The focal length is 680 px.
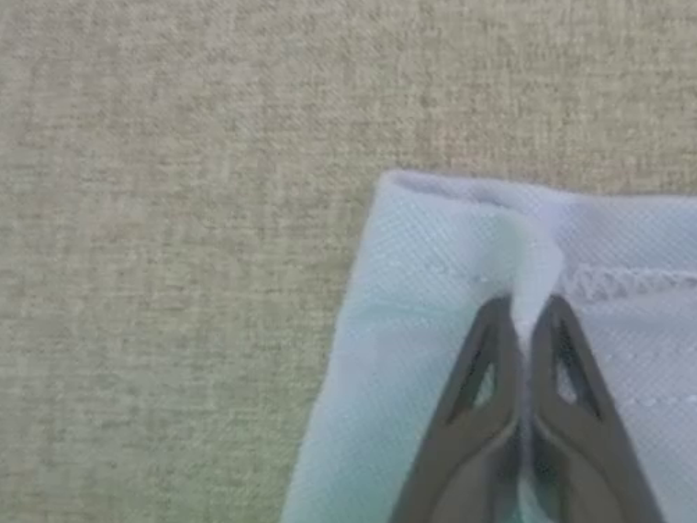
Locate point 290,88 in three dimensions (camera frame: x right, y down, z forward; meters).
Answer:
(-0.009, -0.029, 0.117)

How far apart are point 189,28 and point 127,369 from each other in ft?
0.19

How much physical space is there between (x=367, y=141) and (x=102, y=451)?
65 mm

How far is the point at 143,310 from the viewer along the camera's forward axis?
0.12 metres

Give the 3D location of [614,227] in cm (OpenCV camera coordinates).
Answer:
(4.0, -0.5, 9.8)

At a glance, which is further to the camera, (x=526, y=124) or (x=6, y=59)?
(x=6, y=59)

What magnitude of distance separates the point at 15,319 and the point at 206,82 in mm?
50

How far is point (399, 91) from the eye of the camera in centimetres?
11.2

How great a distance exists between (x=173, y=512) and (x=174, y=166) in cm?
5.5

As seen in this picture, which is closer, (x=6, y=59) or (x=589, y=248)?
(x=589, y=248)

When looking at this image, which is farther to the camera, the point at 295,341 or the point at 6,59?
the point at 6,59

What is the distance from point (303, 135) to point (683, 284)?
6.5cm

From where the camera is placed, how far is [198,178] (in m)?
0.12

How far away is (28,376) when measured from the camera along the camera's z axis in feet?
0.40

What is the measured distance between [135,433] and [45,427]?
0.63 inches

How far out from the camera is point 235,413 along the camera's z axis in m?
0.11

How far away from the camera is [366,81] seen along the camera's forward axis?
4.48 inches

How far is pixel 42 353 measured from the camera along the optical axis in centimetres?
12.3

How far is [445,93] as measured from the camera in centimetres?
11.1

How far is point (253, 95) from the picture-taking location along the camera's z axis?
118 mm

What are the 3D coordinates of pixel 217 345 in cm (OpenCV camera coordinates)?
(-2.0, 1.3, 11.3)
